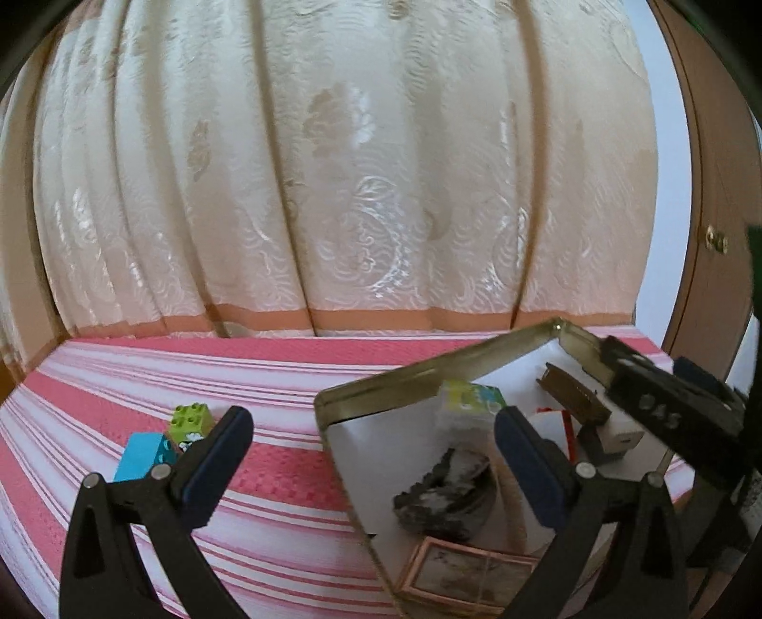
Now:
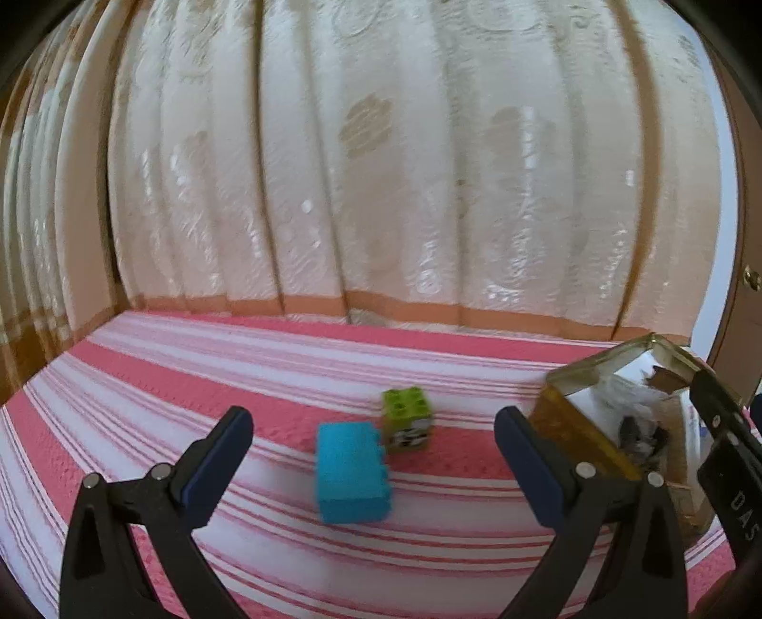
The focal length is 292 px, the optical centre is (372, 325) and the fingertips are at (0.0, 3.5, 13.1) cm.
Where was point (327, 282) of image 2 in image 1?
[187, 301]
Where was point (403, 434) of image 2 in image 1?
[184, 445]
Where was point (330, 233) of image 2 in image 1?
[183, 257]
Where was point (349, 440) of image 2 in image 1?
[152, 449]
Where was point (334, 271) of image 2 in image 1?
[191, 291]
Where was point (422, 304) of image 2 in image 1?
[269, 312]
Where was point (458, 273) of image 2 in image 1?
[295, 278]
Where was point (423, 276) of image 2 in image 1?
[261, 286]
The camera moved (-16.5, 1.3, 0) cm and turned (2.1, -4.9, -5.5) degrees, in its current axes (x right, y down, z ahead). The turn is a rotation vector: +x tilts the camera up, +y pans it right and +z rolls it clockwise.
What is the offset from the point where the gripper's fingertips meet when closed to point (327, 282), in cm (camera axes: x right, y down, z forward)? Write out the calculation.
Match in image 1: (187, 301)
Lens distortion: too large to triangulate
Estimated depth ≈ 37.0 cm
Right of the camera ≈ -5.8 cm
Down from the camera ≈ -5.6 cm
From the fingertips = (right, down, depth) - fingertips = (-5.8, -5.6, 37.0) - (0.0, 3.5, 13.1) = (-5.8, -9.1, 23.9) cm
Is that point where the fingertips would close? no
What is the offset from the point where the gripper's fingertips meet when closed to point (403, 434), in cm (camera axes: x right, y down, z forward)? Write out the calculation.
Match in image 1: (184, 445)
Lens distortion: too large to triangulate
Estimated depth ≈ 19.3 cm
Right of the camera ≈ 2.2 cm
Down from the camera ≈ 7.6 cm
From the fingertips = (right, down, depth) - fingertips = (2.2, 7.6, 19.3) - (0.0, 3.5, 13.1) = (2.2, 4.1, 6.2) cm
Is that point where the fingertips would close? no
